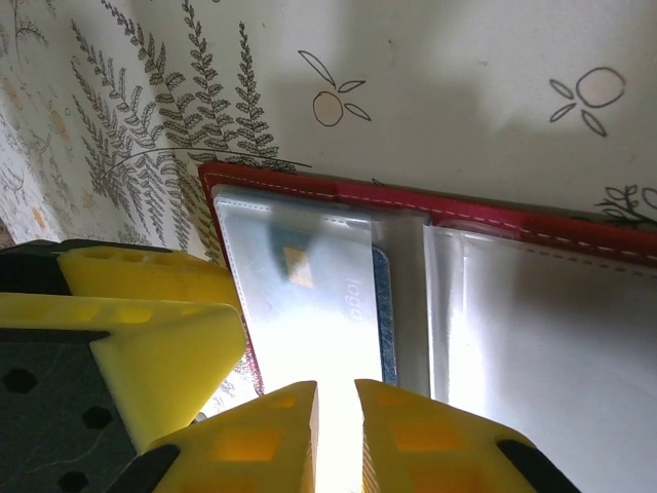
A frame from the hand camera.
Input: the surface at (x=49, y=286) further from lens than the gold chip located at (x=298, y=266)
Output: yes
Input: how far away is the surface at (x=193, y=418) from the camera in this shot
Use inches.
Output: 4.1 inches
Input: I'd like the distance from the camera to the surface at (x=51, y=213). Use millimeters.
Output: 296 millimeters
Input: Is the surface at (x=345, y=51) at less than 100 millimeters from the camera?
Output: yes
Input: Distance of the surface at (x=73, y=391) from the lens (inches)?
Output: 3.4 inches
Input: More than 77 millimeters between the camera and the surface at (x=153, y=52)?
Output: yes
